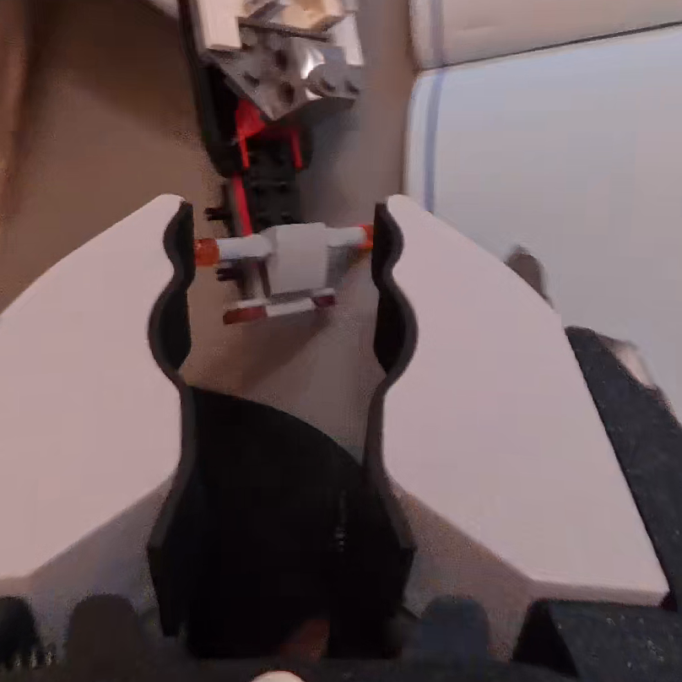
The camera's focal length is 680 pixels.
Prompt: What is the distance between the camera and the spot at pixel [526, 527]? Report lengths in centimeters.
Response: 7.3 centimeters

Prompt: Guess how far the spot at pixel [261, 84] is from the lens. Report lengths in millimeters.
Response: 152 millimeters

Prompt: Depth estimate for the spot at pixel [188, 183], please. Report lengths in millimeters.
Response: 228 millimeters

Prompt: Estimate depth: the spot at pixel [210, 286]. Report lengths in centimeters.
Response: 22.0 centimeters

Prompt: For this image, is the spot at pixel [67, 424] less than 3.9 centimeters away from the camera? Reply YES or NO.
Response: NO

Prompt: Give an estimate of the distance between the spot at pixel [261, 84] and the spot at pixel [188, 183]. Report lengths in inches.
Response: 3.3 inches

